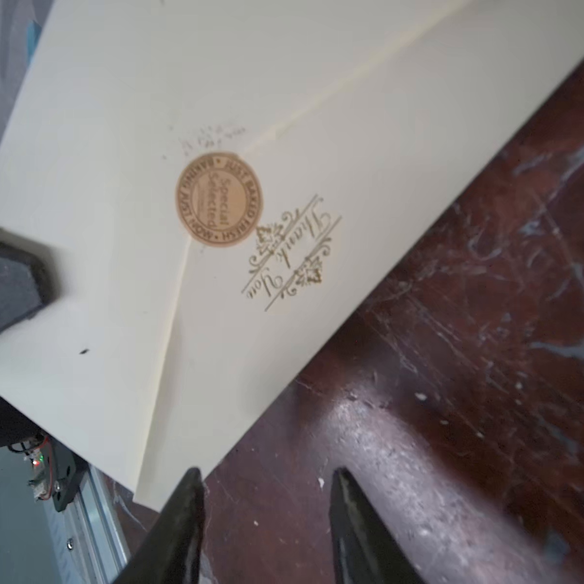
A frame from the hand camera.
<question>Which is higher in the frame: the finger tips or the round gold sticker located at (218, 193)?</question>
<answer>In the frame, the round gold sticker located at (218, 193) appears higher than the finger tips.</answer>
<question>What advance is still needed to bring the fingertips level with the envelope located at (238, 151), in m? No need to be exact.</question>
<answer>Roughly 0.03 m.</answer>
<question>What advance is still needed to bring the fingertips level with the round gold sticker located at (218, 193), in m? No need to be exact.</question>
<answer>Roughly 0.03 m.</answer>
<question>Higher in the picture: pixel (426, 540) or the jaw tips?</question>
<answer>The jaw tips are higher in the picture.</answer>
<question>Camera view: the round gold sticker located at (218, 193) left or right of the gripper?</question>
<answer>Easy: left.</answer>
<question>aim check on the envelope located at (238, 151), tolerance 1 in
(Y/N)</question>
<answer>N</answer>
